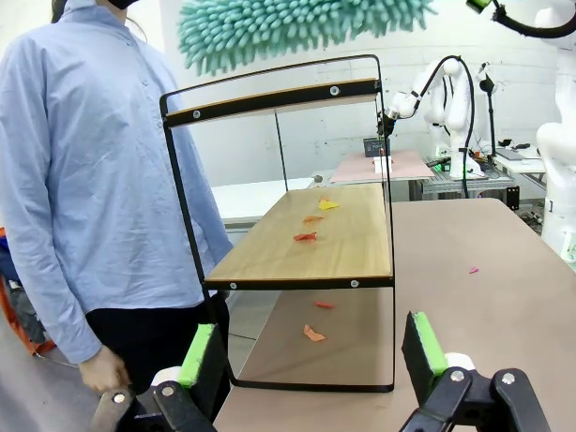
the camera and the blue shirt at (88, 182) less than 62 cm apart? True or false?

true

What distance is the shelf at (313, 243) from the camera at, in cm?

41.8 cm

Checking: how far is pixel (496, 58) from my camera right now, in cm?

273.0 cm

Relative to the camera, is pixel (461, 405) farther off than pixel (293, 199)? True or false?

false

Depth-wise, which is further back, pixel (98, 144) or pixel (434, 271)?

pixel (434, 271)

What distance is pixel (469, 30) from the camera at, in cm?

271.5 cm

